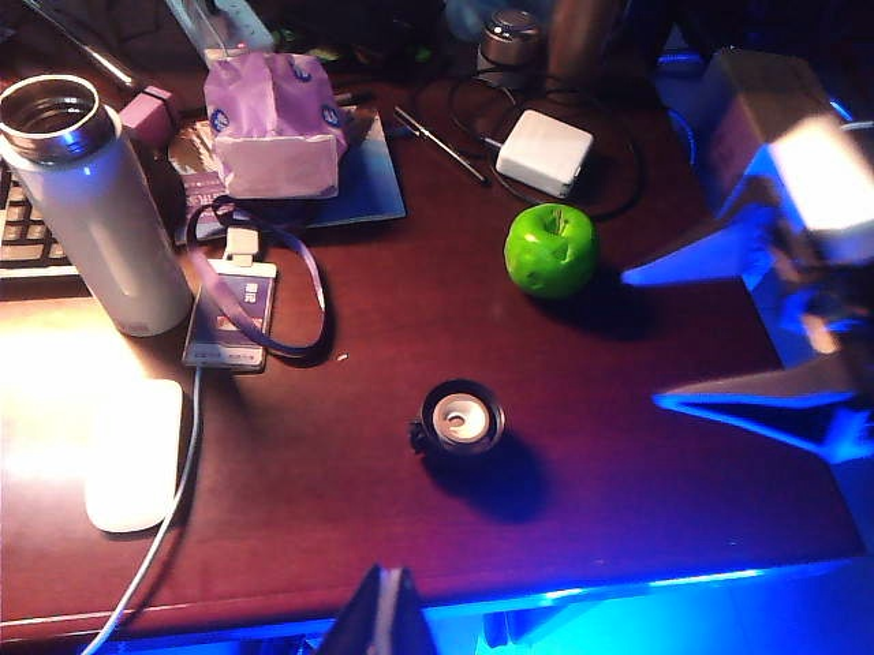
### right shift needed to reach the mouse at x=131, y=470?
No.

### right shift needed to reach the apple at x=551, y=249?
Yes.

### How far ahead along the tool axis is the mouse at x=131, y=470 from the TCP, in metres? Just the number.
0.265

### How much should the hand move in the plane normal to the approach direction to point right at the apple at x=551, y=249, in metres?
right by 0.088 / down by 0.107

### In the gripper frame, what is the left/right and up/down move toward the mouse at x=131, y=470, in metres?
left by 0.214 / down by 0.217

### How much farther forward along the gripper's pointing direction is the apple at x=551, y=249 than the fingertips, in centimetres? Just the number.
40.7

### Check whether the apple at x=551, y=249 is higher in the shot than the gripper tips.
Yes.

